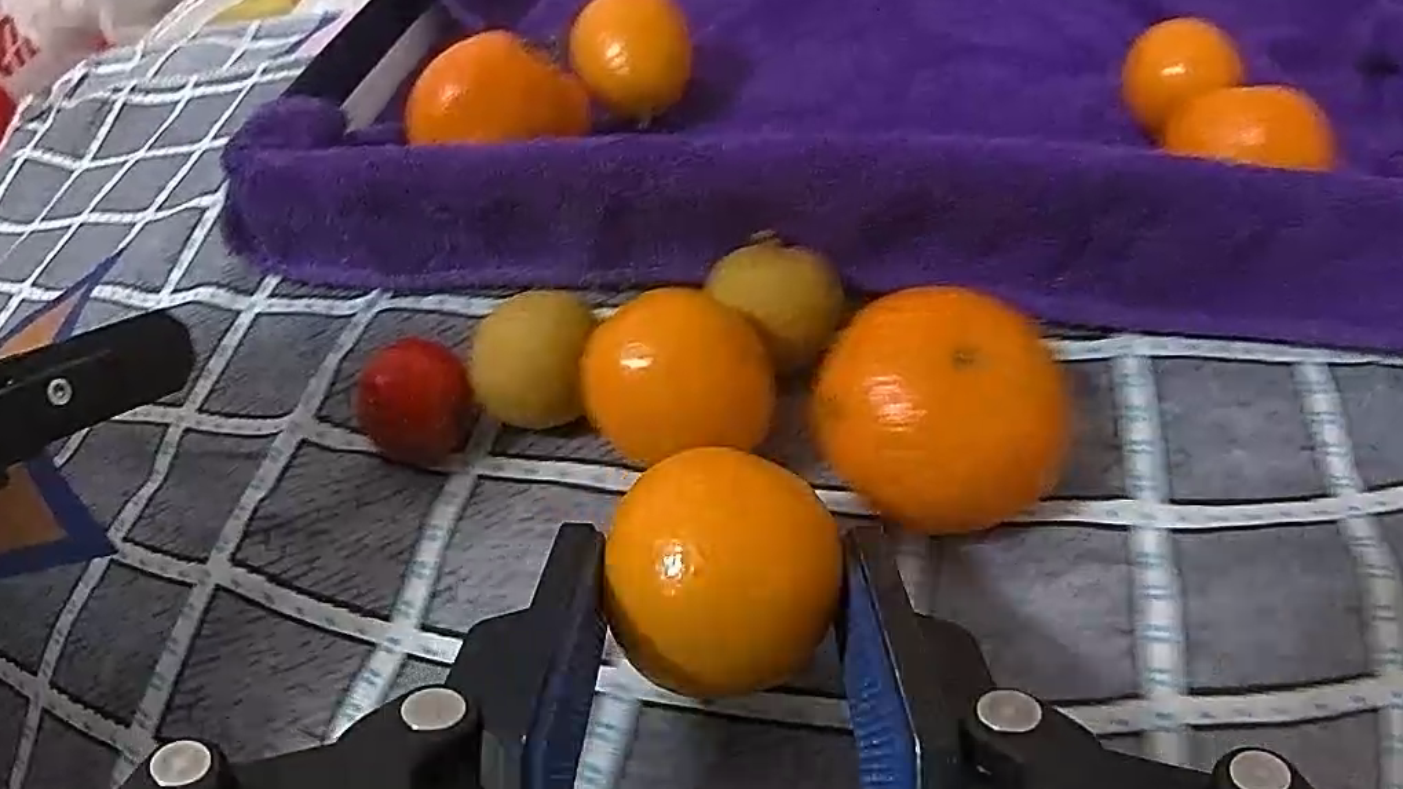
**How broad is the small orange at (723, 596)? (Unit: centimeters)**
3 cm

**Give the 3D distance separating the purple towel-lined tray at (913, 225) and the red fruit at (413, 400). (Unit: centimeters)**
10 cm

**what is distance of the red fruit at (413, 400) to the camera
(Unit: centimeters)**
15 cm

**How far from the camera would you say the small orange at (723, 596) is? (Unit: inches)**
4 in

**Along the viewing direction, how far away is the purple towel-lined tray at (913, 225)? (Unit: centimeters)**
15 cm

